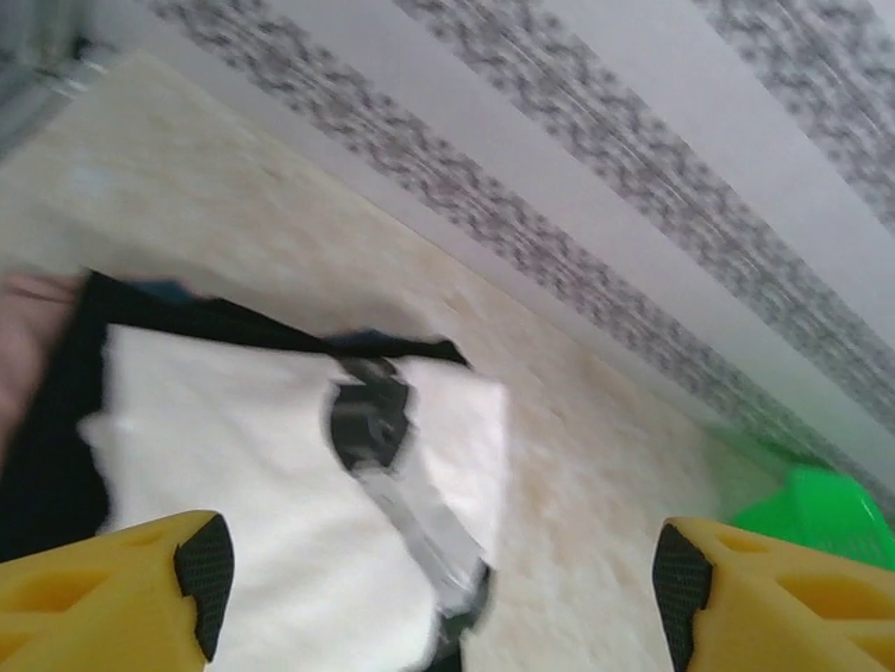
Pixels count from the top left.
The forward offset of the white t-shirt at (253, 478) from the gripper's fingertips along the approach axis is 5.3 in.
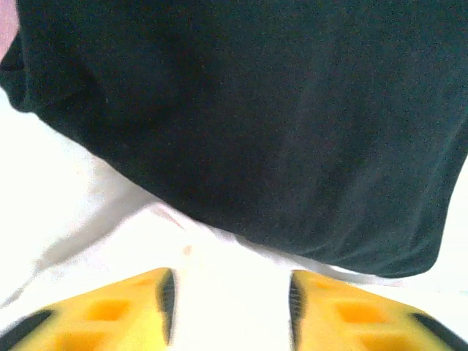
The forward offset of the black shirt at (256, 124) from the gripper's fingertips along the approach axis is 1.7 in.
